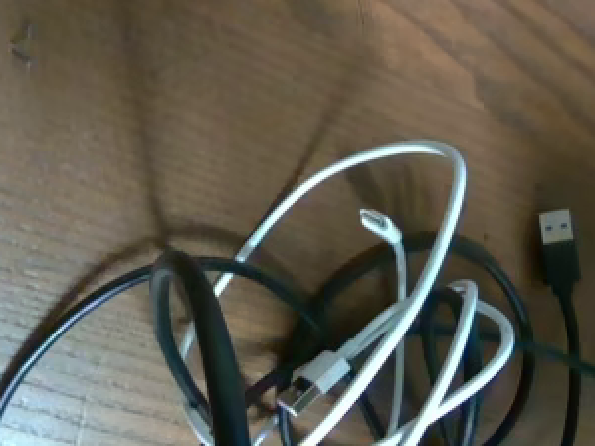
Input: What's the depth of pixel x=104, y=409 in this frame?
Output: 207 millimeters
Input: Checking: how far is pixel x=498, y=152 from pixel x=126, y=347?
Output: 160 millimeters
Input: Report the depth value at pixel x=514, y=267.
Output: 274 millimeters
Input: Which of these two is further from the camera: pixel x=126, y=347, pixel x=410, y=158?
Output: Pixel x=410, y=158
